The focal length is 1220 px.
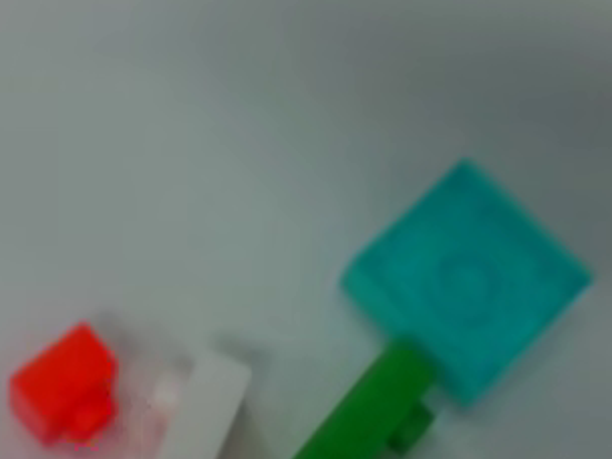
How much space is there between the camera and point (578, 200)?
0.789ft

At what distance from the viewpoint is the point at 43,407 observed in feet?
0.622

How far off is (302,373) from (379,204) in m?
0.037

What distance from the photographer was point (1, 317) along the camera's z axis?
0.208 metres

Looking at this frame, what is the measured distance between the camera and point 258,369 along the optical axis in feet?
0.700

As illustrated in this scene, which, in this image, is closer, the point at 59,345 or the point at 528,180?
the point at 59,345

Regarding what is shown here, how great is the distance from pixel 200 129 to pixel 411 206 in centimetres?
4.2

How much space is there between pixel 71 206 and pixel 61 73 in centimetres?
2.8

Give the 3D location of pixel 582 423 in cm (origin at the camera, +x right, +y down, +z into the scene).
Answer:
(4.9, 3.5, 22.1)

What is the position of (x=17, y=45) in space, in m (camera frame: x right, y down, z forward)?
(-0.055, -0.035, 0.230)

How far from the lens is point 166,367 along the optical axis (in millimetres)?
209

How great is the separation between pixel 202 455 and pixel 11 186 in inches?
2.47

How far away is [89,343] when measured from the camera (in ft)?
0.642

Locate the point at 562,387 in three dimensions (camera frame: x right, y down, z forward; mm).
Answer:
(46, 29, 223)

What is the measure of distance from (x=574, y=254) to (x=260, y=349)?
0.064 metres

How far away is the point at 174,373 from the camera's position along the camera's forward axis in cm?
20.3

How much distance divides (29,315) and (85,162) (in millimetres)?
32

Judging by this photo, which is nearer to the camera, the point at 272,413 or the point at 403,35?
the point at 272,413

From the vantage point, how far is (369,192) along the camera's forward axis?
23.2 cm

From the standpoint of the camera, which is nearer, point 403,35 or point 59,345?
point 59,345

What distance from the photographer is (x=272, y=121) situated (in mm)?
234
